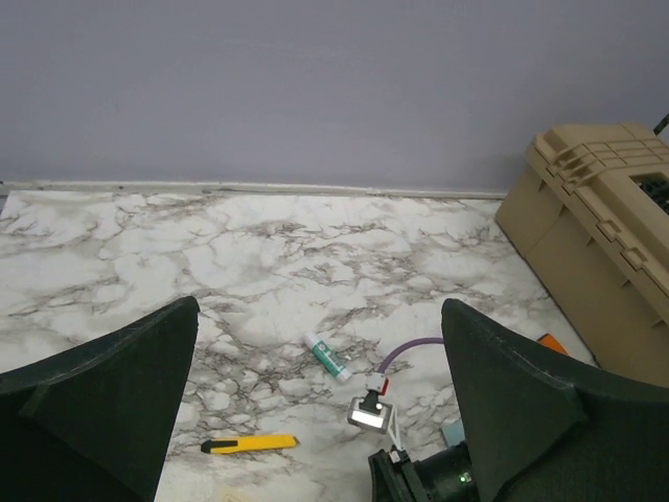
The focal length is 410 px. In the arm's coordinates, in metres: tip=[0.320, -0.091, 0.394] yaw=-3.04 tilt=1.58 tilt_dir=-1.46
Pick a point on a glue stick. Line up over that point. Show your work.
Glue stick: at (317, 345)
Going straight down, the gripper lands at: (253, 499)
Offset right in the image ≈ 0.058 m
Offset up in the image ≈ 0.179 m
Image right, in the arm's axes = (cos(yaw), sin(yaw)) = (cos(-3.04), sin(-3.04)) = (-0.995, -0.101)
Image up, in the arm's axes = (-sin(yaw), cos(yaw)) = (0.101, -0.995)
Move = offset right · image right + offset up · image up = 0.058 · (-0.995, -0.101) + 0.179 · (0.101, -0.995) = (-0.040, -0.184) m
Target = tip + move = (0.320, -0.091) + (-0.040, -0.184) = (0.280, -0.275) m
Length of the move = √((-0.040)² + (-0.184)²) = 0.188 m
Lined up to begin with (within 0.02 m)? 0.188 ≥ 0.02, so no
